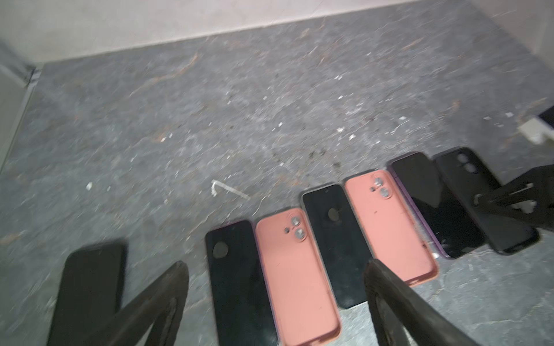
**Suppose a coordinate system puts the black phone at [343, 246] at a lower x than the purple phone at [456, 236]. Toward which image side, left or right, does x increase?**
right

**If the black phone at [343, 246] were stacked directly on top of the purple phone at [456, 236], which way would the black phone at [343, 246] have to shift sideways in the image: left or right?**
right

